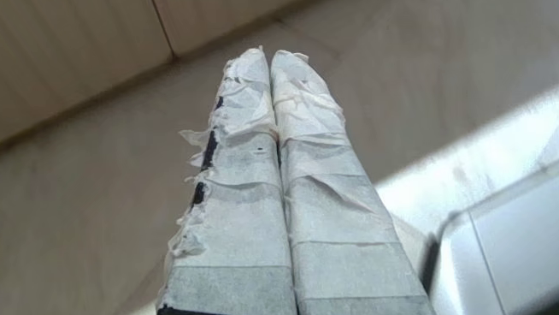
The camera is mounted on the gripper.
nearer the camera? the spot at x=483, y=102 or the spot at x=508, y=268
The spot at x=508, y=268.
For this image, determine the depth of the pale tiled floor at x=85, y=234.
0.827 metres.
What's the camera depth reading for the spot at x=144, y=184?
0.860 metres.
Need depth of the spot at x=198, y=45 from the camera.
0.911 metres.
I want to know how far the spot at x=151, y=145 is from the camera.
0.889 metres.
